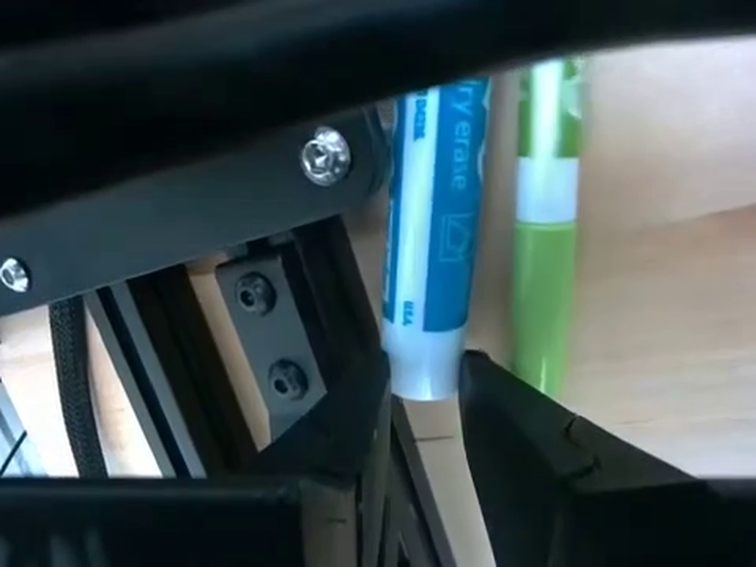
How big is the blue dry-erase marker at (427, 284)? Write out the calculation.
Real size: about 5.8 cm
Endpoints: (419, 399), (443, 85)
Size in pixels = sqrt((443 - 419)^2 + (399 - 85)^2) = 315 px
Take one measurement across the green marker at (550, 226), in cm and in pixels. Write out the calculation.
Real size: about 1.0 cm
Endpoints: (517, 225), (575, 228)
Size in pixels = sqrt((575 - 517)^2 + (228 - 225)^2) = 58 px
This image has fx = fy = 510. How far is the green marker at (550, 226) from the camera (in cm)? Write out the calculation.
Depth = focal length * real size / size in pixels = 510 * 1.0 / 58 = 8.8 cm
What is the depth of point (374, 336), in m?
0.121
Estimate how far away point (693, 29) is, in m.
0.081
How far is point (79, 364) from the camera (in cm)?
17.5
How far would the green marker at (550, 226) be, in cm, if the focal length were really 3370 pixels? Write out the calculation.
Depth = focal length * real size / size in pixels = 3370 * 1.0 / 58 = 58.1 cm
